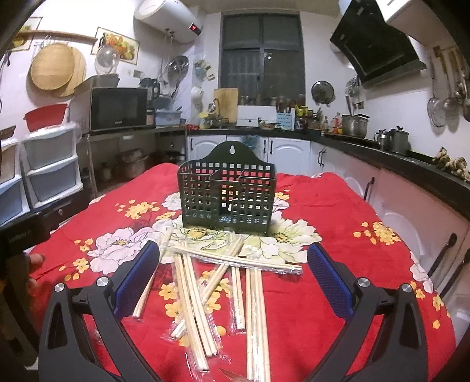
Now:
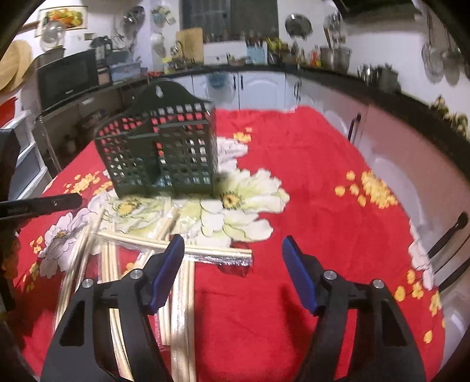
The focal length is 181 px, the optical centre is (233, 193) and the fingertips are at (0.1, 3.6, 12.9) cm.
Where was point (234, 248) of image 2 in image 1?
[289, 264]
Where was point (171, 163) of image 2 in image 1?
[240, 206]
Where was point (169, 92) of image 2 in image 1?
[240, 152]
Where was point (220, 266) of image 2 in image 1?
[279, 275]
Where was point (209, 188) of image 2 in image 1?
[265, 228]
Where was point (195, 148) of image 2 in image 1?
[261, 197]
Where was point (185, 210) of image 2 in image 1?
[247, 241]
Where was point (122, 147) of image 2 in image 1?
[202, 185]
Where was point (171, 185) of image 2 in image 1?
[235, 222]
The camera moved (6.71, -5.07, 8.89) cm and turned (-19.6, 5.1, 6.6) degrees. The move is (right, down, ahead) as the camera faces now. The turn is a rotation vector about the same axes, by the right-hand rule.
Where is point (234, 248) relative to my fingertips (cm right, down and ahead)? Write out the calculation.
Same point in image 1: (289, 264)
Lens distortion: too large to triangulate
Depth ≈ 19.7 cm
Right of the camera ≈ 0.1 cm
Down from the camera ≈ 6.2 cm
Offset = (right, down, depth) − fingertips = (0.1, 6.2, 19.7) − (0.1, 3.6, 12.9) = (0.0, 2.6, 6.8) cm
Between the fingers? no
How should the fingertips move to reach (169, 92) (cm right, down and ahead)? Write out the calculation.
Same point in image 1: (240, 152)
Lens distortion: too large to triangulate
Depth ≈ 23.3 cm
Right of the camera ≈ -9.8 cm
Down from the camera ≈ -15.5 cm
Offset = (right, down, depth) − fingertips = (-9.8, -15.5, 23.3) − (0.1, 3.6, 12.9) = (-9.9, -19.1, 10.4) cm
Between the fingers? no
